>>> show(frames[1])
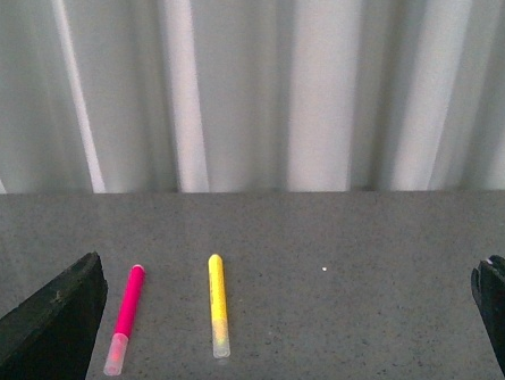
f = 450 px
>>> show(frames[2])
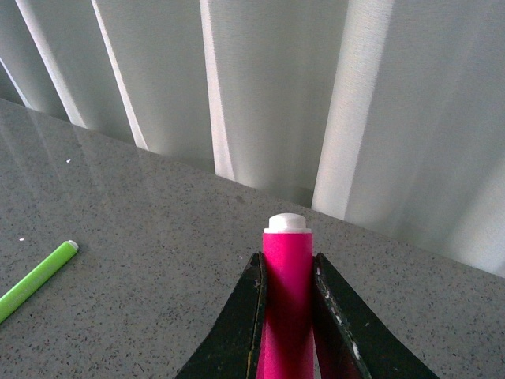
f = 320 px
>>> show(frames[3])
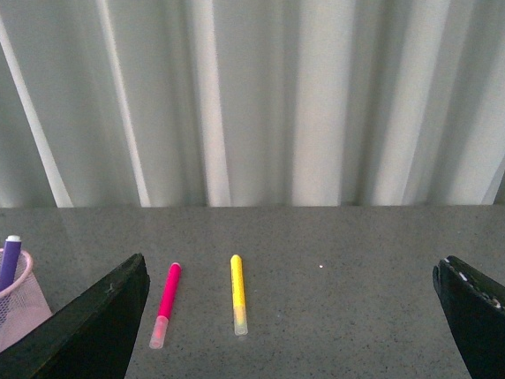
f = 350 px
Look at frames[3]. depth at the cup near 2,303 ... 346 millimeters
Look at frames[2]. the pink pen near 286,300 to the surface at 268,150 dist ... 316 millimeters
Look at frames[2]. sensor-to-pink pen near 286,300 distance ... 87 millimeters
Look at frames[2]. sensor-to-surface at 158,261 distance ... 324 millimeters
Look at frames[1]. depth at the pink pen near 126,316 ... 453 millimeters
